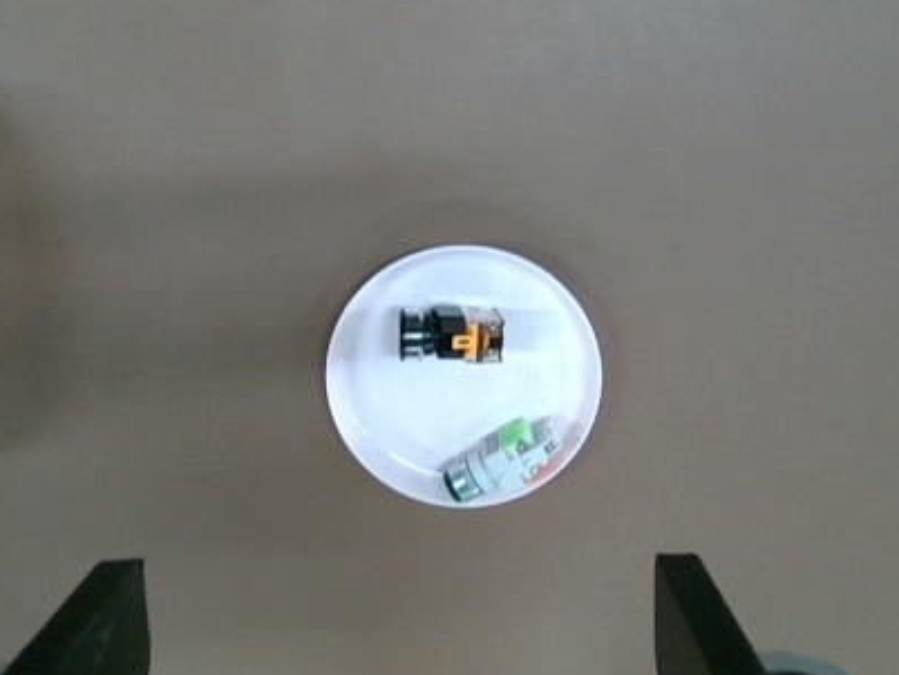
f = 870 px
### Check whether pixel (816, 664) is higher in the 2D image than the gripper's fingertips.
No

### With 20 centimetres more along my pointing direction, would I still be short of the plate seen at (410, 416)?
Yes

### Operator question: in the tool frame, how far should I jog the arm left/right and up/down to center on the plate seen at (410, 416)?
1.7 centimetres to the left, 10.1 centimetres down

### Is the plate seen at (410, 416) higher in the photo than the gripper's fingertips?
Yes

